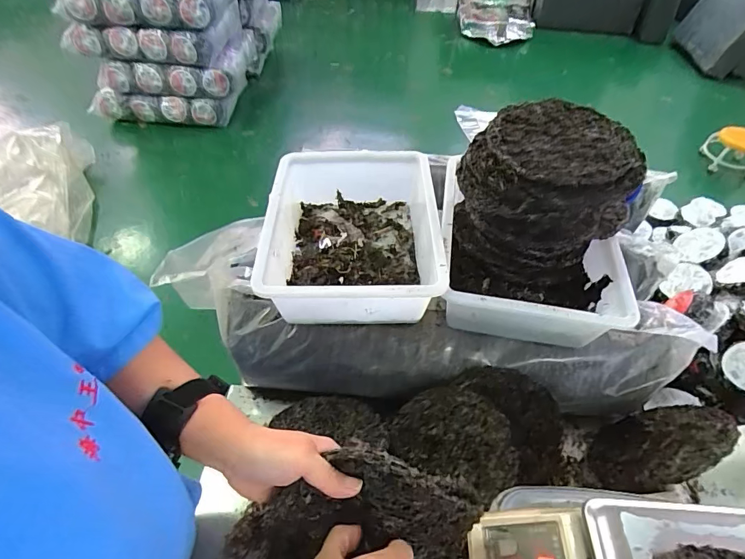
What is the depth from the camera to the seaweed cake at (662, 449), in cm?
67.1
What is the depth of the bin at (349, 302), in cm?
74.2
